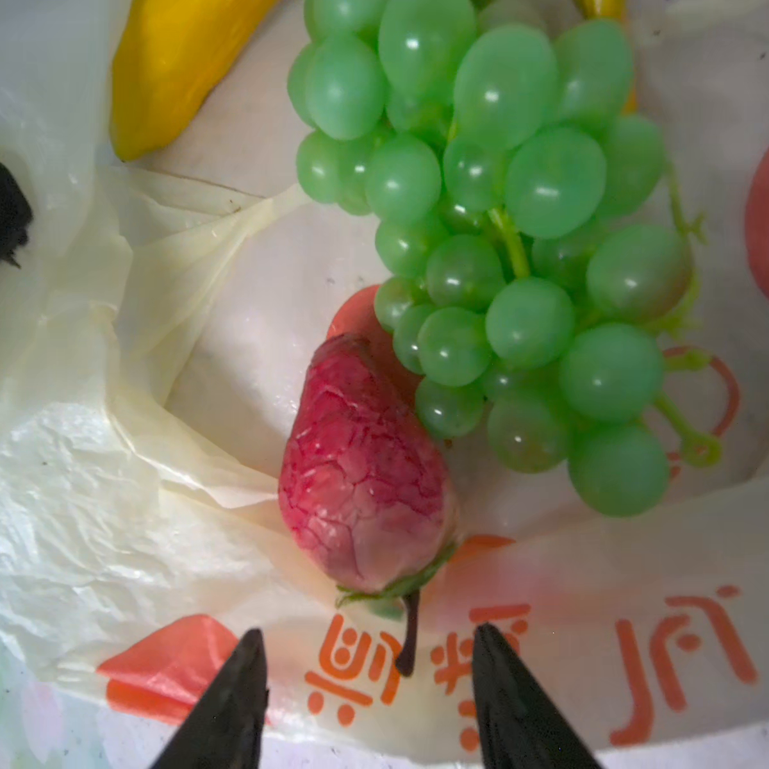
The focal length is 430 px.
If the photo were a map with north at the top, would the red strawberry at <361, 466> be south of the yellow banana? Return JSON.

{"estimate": "yes"}

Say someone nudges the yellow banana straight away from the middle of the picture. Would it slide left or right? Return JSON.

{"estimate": "left"}

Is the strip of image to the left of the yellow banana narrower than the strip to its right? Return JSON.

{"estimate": "yes"}

